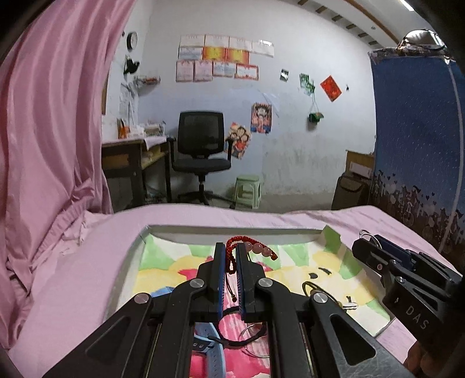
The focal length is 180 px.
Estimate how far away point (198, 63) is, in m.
1.532
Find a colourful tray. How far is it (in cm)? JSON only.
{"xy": [137, 256], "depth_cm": 21.4}
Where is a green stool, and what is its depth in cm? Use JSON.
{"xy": [247, 189], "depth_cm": 184.7}
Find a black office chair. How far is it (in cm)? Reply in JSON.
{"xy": [200, 151], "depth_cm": 169.6}
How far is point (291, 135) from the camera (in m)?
2.003
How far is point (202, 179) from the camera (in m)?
1.555
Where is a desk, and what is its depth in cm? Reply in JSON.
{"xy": [128, 157], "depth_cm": 73.1}
